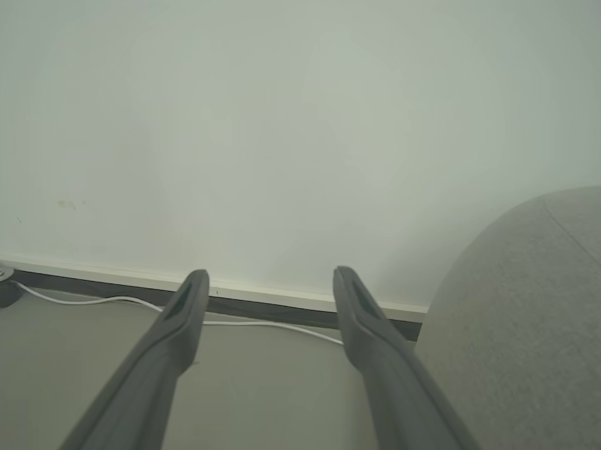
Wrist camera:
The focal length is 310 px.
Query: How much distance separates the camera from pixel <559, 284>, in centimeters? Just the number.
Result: 18.2
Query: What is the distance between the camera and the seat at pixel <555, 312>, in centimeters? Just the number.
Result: 17.4
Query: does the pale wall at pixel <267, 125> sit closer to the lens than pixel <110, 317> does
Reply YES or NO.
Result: YES
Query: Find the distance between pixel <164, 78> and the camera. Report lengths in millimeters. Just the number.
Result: 375
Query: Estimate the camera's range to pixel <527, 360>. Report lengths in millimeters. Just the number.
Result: 176
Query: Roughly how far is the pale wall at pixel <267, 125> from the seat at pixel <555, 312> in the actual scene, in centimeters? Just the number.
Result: 33.0
